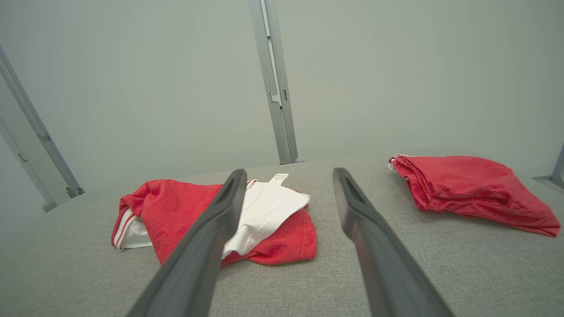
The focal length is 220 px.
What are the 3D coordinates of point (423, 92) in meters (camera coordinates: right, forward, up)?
(0.402, 0.601, 0.183)

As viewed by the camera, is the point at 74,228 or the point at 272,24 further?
the point at 272,24

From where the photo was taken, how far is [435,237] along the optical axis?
0.256m

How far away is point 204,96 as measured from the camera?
0.679 meters

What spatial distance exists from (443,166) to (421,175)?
55 millimetres

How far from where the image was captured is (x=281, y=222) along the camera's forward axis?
0.832 ft

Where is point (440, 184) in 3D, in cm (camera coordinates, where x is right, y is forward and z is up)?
(20.1, 26.8, -3.4)

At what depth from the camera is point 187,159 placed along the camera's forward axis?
792 millimetres

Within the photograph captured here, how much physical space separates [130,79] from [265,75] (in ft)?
1.433

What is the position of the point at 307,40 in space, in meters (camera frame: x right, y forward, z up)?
(0.072, 0.585, 0.318)

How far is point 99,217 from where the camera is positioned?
421 mm

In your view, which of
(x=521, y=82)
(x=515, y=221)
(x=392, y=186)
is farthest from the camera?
(x=521, y=82)

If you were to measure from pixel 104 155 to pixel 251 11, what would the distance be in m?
0.760

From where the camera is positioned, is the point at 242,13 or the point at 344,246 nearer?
the point at 344,246

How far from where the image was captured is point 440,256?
0.770 ft

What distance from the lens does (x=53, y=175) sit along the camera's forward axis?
33.38 inches

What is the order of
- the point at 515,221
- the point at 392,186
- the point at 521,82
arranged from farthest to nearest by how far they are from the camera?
the point at 521,82, the point at 392,186, the point at 515,221

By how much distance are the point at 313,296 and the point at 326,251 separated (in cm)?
5.6

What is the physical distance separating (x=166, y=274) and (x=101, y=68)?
2.874 ft

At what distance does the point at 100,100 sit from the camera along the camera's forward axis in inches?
28.41

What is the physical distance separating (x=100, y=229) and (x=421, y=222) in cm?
52.8

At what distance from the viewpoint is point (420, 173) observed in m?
0.293
